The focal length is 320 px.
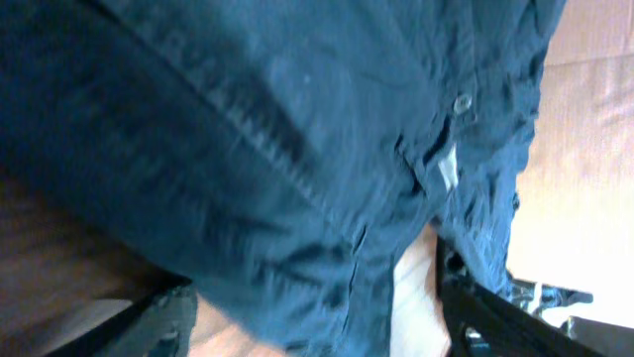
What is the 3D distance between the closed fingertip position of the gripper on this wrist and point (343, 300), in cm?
5.0

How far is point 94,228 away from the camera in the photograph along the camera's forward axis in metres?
0.078

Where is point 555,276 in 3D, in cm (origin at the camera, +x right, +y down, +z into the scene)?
(44.9, 18.3, 60.4)

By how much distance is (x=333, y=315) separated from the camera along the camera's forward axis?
0.441 feet

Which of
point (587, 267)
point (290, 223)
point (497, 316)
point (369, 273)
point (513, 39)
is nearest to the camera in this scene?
point (497, 316)

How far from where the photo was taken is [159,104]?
85mm

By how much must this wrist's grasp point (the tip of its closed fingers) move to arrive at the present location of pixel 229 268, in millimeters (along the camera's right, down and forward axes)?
(-28, -5, 8)

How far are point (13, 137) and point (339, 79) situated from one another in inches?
4.35

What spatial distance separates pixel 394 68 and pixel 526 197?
586 mm

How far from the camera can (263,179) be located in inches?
4.35

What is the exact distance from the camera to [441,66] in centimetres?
22.2

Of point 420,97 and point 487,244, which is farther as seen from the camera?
point 487,244

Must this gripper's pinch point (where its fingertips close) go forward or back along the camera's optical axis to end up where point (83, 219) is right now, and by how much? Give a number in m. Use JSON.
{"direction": "back", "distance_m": 0.019}

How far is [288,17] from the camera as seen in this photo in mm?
120

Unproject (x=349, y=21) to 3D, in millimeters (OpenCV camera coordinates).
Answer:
(14, -71, 144)

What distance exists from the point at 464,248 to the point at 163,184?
10.69 inches

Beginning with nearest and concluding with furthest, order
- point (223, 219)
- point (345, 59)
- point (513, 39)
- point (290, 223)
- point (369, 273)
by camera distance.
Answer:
point (223, 219)
point (290, 223)
point (345, 59)
point (369, 273)
point (513, 39)

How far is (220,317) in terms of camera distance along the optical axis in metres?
0.110

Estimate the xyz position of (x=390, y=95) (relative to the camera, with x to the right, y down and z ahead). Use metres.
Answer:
(0.039, -0.045, 0.172)

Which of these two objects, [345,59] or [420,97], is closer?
[345,59]

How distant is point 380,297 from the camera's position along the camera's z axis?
6.75 inches

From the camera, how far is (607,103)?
53.8 cm

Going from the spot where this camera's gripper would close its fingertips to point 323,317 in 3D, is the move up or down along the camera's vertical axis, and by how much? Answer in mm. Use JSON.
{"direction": "down", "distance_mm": 22}

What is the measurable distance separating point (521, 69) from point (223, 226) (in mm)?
366

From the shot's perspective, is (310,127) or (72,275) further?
(310,127)

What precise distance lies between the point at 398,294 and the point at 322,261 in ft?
0.418
